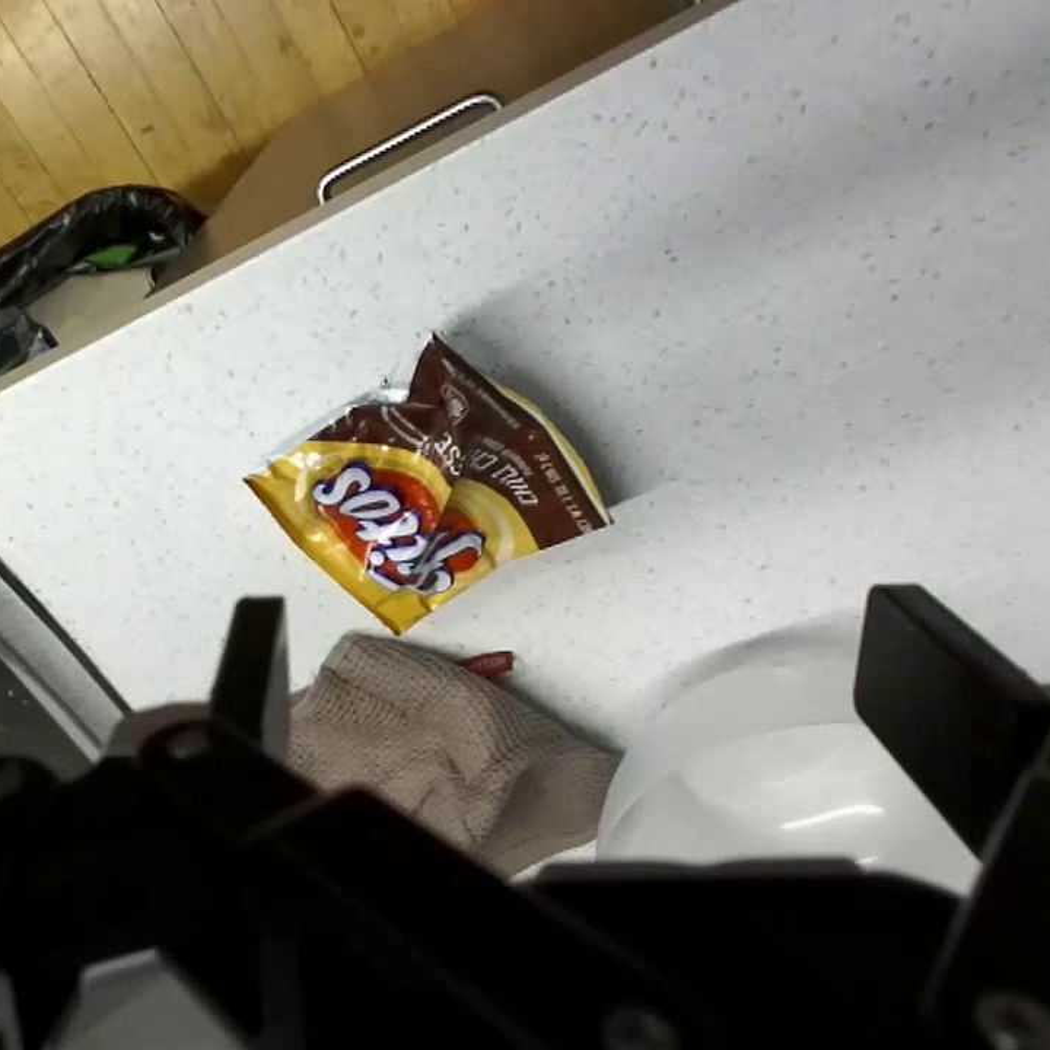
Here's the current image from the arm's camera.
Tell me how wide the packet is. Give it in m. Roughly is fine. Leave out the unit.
0.12
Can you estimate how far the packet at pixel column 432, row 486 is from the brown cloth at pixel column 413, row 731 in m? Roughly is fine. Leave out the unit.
0.14
